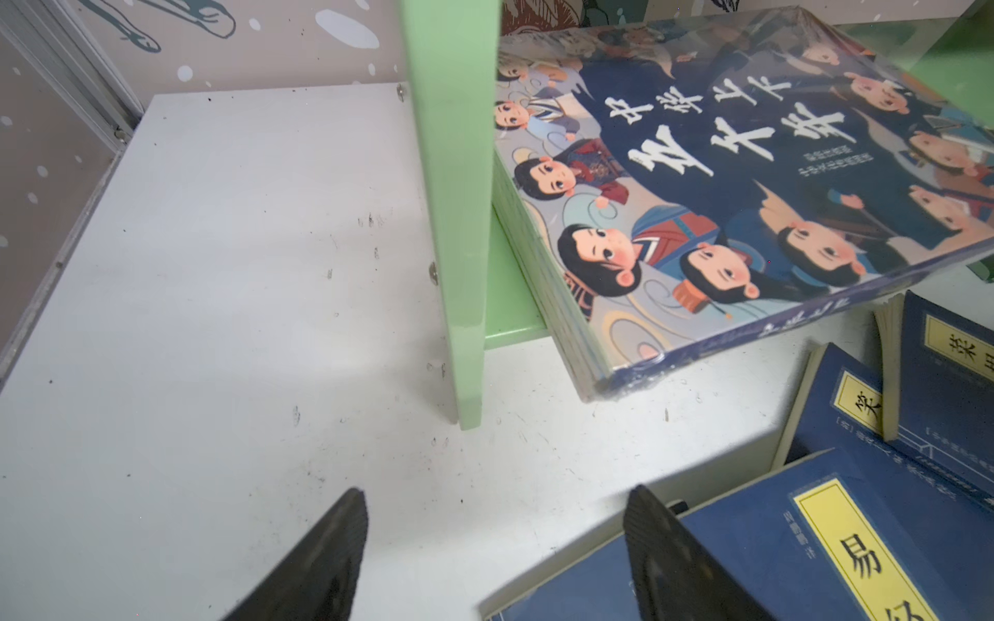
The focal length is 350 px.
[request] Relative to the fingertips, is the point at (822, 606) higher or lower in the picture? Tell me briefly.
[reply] In the picture, the point at (822, 606) appears lower than the fingertips.
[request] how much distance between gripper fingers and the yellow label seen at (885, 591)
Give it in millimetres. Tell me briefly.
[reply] From the fingertips, the distance to the yellow label seen at (885, 591) comes to 231 millimeters.
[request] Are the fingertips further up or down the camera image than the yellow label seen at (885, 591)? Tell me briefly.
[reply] In the camera image, the fingertips appear further up.
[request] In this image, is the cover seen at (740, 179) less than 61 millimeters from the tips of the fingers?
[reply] No.
